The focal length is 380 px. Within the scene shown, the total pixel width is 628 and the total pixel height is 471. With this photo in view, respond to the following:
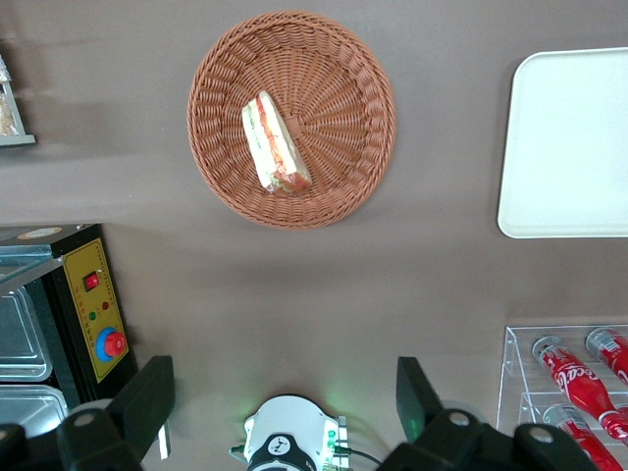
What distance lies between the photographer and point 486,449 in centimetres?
9.8

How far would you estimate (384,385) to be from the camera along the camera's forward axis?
28.26 inches

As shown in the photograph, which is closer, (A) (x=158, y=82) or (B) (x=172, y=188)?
(A) (x=158, y=82)

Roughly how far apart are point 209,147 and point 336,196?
0.675 ft

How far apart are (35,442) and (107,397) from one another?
671 mm

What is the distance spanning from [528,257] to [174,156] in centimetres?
59.6

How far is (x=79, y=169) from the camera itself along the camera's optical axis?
0.636 metres

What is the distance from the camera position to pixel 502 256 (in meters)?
0.617

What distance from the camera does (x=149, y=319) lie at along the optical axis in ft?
2.357

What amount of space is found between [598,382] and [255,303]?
54.2cm

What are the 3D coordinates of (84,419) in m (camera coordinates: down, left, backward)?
(0.050, 0.064, -0.105)

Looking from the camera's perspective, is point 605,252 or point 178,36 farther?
point 605,252

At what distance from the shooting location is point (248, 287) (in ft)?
2.222

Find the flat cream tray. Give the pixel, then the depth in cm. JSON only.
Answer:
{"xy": [568, 137], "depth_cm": 54.9}

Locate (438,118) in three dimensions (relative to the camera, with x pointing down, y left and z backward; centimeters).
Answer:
(-18.0, -17.9, -55.8)

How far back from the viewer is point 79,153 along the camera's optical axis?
62.7cm

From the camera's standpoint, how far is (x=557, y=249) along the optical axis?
0.605 metres

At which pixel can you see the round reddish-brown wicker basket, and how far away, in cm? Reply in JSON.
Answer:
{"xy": [342, 97], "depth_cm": 55.6}

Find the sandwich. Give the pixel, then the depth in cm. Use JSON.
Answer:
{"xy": [275, 141], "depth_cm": 50.8}
